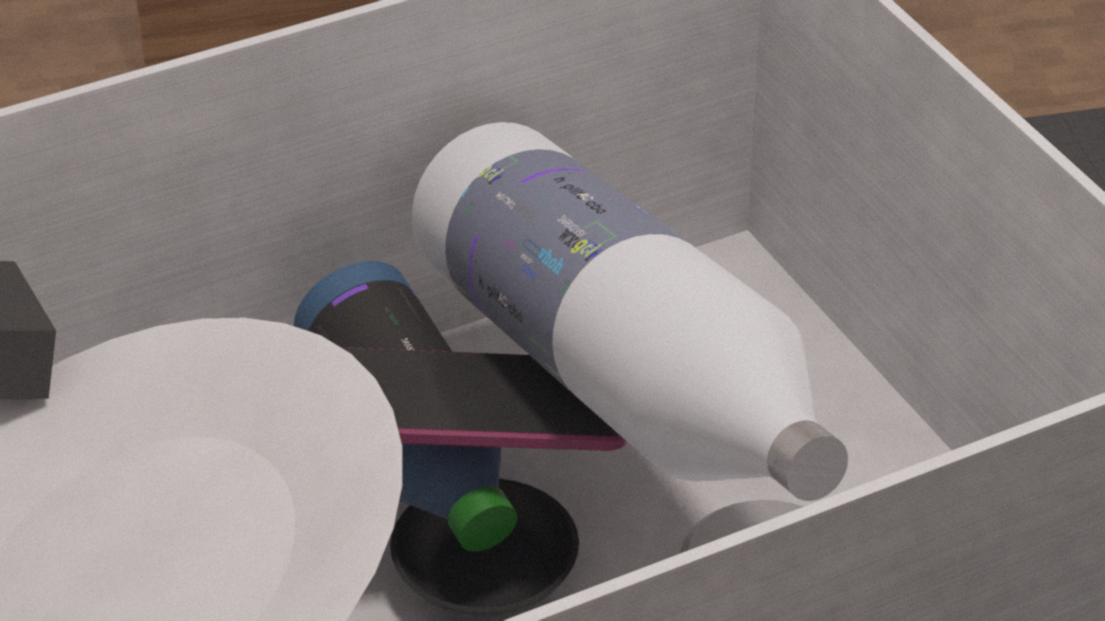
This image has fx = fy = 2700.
Query: How far off is the bottle located at (624, 312) from whoever took this picture?
1. 119 centimeters
2. 56 centimeters
Result: 1
Query: So how far away from us is the bowl located at (494, 568) in this picture?
1. 131 centimeters
2. 65 centimeters
Result: 1
Query: is pixel (994, 165) closer than 64 centimeters to the camera
1. Yes
2. No
Result: 2
